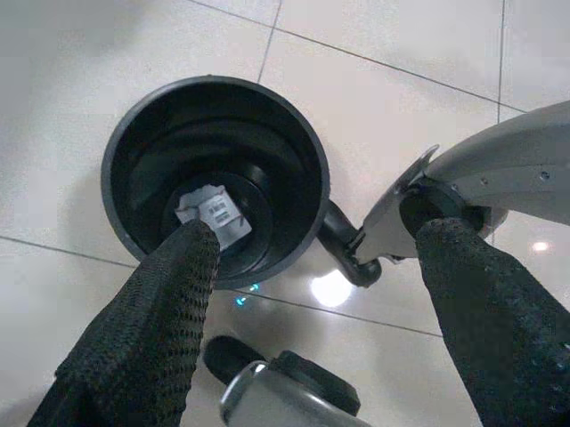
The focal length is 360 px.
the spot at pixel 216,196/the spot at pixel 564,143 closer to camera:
The spot at pixel 564,143.
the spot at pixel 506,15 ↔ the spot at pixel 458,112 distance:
35.9 centimeters.
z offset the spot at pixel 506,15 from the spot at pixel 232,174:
28.0 centimeters.
